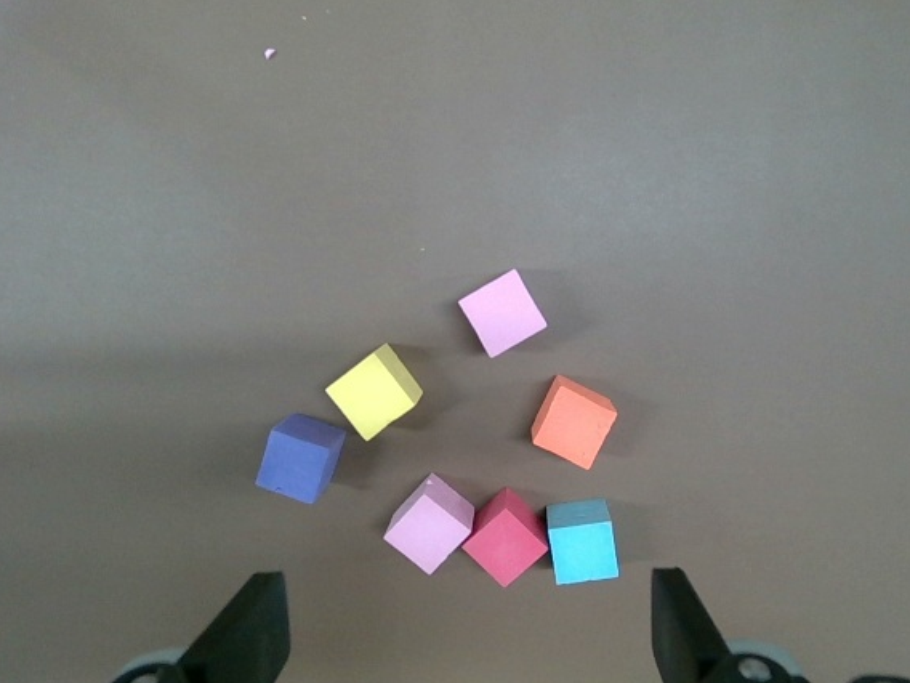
To bring the orange block seen at (x=574, y=422) toward the small yellow foam cube seen at (x=377, y=390), should the gripper drag it rightward in the image?
no
Answer false or true: the small yellow foam cube seen at (x=377, y=390) is to the right of the orange block seen at (x=574, y=422).
false
If you pan a magnifier downward starting at the photo's top edge, which of the purple block seen at (x=502, y=310) or the orange block seen at (x=574, y=422) does it pass over first?
the purple block
